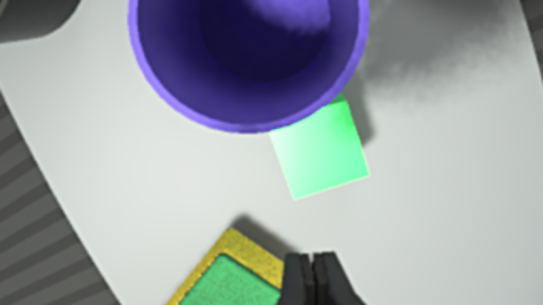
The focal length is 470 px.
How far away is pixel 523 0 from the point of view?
0.758ft

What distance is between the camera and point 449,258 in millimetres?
276

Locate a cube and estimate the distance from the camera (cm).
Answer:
[320, 149], 22.0 cm

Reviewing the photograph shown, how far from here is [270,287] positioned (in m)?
0.24

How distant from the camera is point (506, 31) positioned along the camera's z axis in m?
0.24

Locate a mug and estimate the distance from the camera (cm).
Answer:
(245, 12), 23.6 cm

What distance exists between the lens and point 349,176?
0.22 m

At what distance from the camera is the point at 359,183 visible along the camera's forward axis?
0.867ft

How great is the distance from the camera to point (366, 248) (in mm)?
276
